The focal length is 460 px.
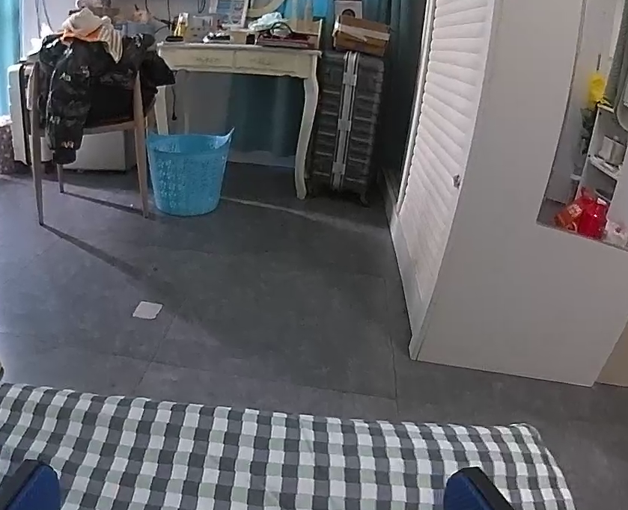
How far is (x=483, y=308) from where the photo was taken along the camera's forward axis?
3.594 ft

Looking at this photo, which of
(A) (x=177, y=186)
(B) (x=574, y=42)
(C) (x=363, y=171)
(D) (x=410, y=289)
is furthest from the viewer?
(C) (x=363, y=171)

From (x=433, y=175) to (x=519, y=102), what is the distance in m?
0.433

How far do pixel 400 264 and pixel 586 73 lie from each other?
2.044 metres

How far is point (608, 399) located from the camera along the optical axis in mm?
1151

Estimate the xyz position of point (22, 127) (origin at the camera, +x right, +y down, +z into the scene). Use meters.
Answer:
(-1.573, -0.784, 2.146)

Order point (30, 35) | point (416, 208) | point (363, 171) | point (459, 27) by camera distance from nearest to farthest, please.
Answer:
point (459, 27)
point (416, 208)
point (363, 171)
point (30, 35)

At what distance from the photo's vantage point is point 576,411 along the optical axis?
43.00 inches

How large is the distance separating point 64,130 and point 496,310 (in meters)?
1.426

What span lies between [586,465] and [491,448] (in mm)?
917

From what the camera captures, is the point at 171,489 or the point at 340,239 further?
the point at 340,239

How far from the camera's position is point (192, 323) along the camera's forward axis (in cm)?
121.8

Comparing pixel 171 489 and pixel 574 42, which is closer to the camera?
pixel 171 489

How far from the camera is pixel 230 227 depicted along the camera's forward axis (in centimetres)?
179.3

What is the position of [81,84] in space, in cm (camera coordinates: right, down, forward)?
(-73.6, -59.5, 132.2)

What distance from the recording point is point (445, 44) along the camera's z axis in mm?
1290

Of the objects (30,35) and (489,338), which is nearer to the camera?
(489,338)

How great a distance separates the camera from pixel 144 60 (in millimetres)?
1517

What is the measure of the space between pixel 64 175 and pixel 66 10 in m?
1.080

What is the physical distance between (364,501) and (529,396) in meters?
1.078

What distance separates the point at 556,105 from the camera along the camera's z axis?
86.5cm

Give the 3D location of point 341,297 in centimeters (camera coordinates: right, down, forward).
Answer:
(8.7, 13.3, 144.3)

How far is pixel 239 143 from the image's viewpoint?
2.486 m
